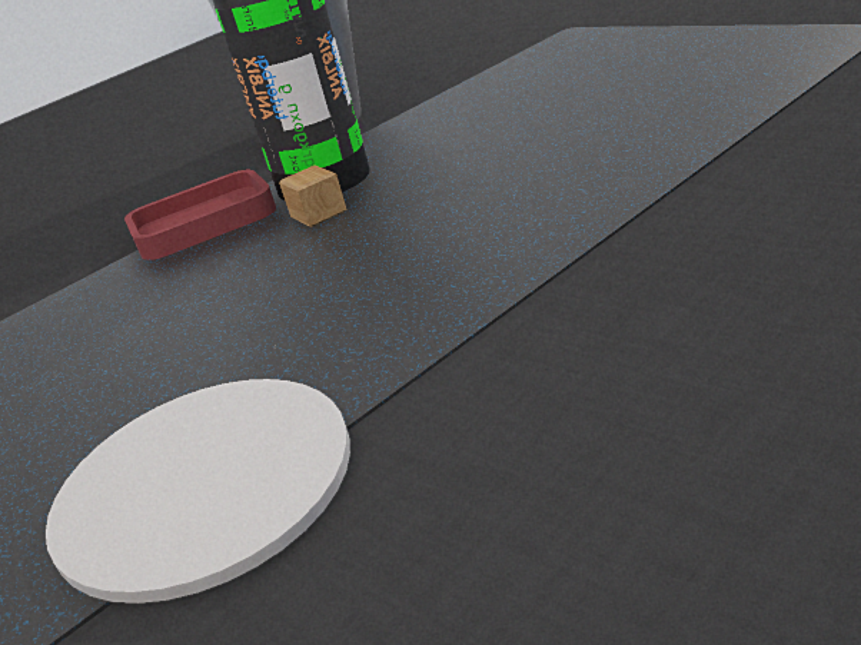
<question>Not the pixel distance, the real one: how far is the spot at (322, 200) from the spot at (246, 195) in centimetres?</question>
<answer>7</answer>
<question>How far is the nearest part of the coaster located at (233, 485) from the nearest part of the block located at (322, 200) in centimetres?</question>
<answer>12</answer>
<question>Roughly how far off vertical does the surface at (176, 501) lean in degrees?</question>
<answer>90</answer>
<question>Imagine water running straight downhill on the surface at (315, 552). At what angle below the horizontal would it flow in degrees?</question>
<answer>0</answer>
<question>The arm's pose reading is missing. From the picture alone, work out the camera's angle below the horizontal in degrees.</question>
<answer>30</answer>
